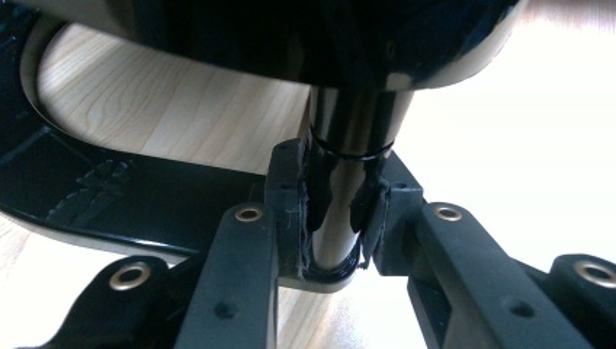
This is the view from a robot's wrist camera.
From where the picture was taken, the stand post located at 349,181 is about eight centimetres away.
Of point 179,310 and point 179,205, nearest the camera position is point 179,310.
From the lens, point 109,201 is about eleven centimetres away.
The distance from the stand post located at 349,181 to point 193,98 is twelve centimetres.
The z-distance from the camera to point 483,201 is fourteen centimetres.
